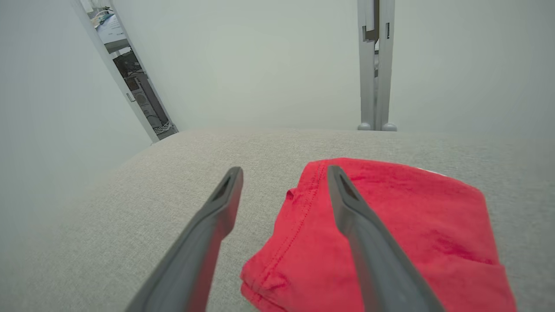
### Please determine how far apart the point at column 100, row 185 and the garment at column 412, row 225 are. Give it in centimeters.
Going straight from the point at column 100, row 185 to the garment at column 412, row 225 covers 54.9 centimeters.

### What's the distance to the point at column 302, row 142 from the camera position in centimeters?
The camera is separated from the point at column 302, row 142 by 37.6 centimeters.

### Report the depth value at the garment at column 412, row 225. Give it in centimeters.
The garment at column 412, row 225 is at a depth of 15.1 centimeters.

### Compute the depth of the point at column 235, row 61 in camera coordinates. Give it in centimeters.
Relative to the camera, the point at column 235, row 61 sits at a depth of 75.5 centimeters.

